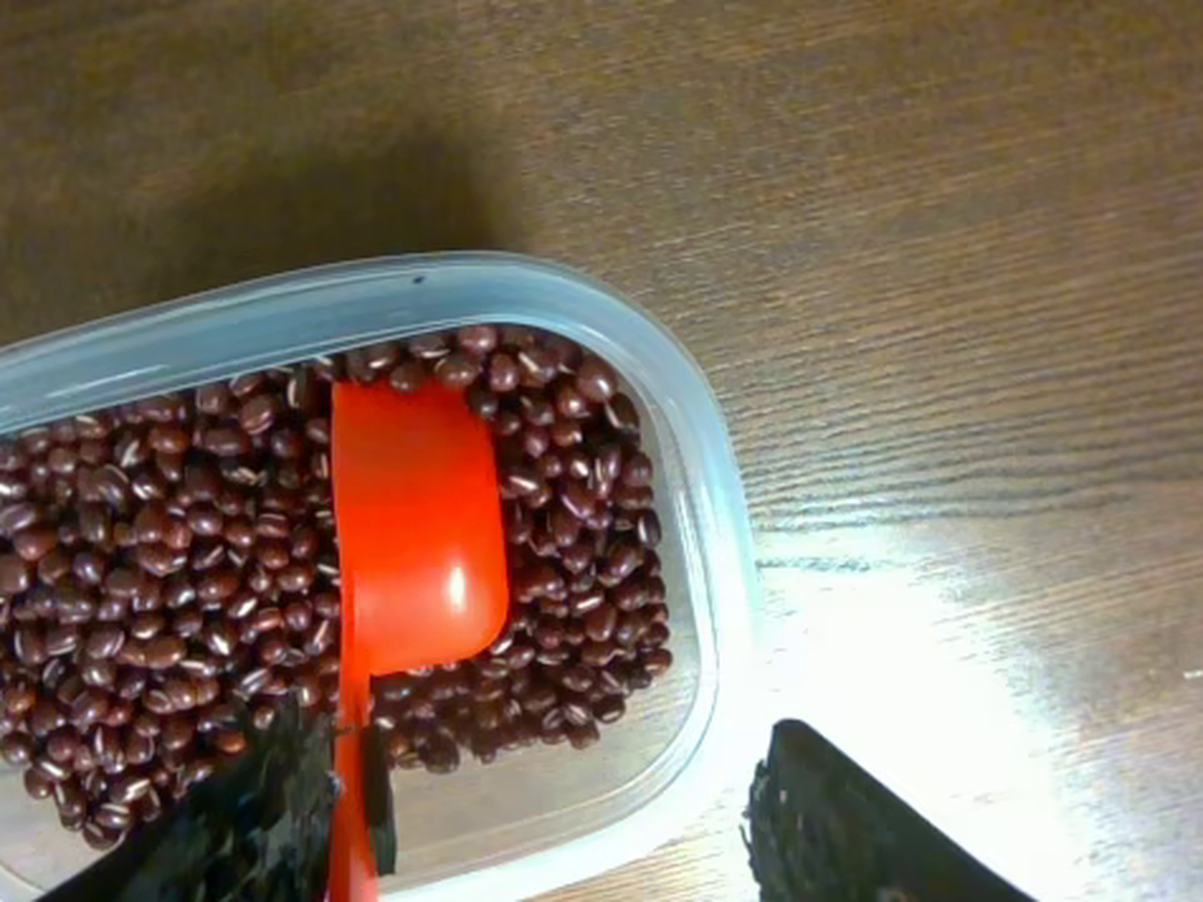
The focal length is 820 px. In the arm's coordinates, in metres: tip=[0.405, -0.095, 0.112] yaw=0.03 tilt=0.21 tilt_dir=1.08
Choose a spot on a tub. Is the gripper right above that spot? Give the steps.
Tub: at (702, 482)
Going straight down, the gripper lands at: (518, 546)
Offset right in the picture ≈ 0.029 m
Offset up in the picture ≈ 0.020 m
Picture right, in the arm's axes = (cos(yaw), sin(yaw)) = (cos(0.03), sin(0.03)) = (1.000, 0.030)
Picture up, in the arm's axes = (-sin(yaw), cos(yaw)) = (-0.030, 1.000)
Move = offset right × picture right + offset up × picture up = 0.029 × (1.000, 0.030) + 0.020 × (-0.030, 1.000) = (0.028, 0.021) m
Goal = tip + move = (0.405, -0.095) + (0.028, 0.021) = (0.433, -0.074) m
Distance to move = √(0.028² + 0.021²) = 0.035 m
Lined up (within 0.02 m)? 0.035 ≥ 0.02, so no
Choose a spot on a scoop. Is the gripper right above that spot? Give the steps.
Scoop: at (416, 518)
Going straight down, the gripper lands at: (518, 546)
Offset right in the picture ≈ -0.019 m
Offset up in the picture ≈ 0.012 m
Picture right, in the arm's axes = (cos(yaw), sin(yaw)) = (cos(0.03), sin(0.03)) = (1.000, 0.030)
Picture up, in the arm's axes = (-sin(yaw), cos(yaw)) = (-0.030, 1.000)
Move = offset right × picture right + offset up × picture up = -0.019 × (1.000, 0.030) + 0.012 × (-0.030, 1.000) = (-0.019, 0.011) m
Goal = tip + move = (0.405, -0.095) + (-0.019, 0.011) = (0.386, -0.084) m
Distance to move = √((-0.019)² + 0.011²) = 0.022 m
Lined up (within 0.02 m)? 0.022 ≥ 0.02, so no
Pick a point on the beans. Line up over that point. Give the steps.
Beans: at (107, 584)
Going straight down, the gripper lands at: (518, 546)
Offset right in the picture ≈ -0.077 m
Offset up in the picture ≈ -0.005 m
Picture right, in the arm's axes = (cos(yaw), sin(yaw)) = (cos(0.03), sin(0.03)) = (1.000, 0.030)
Picture up, in the arm's axes = (-sin(yaw), cos(yaw)) = (-0.030, 1.000)
Move = offset right × picture right + offset up × picture up = -0.077 × (1.000, 0.030) + (-0.005) × (-0.030, 1.000) = (-0.077, -0.007) m
Goal = tip + move = (0.405, -0.095) + (-0.077, -0.007) = (0.328, -0.102) m
Distance to move = √((-0.077)² + (-0.007)²) = 0.077 m
Lined up already (within 0.02 m)? 0.077 ≥ 0.02, so no
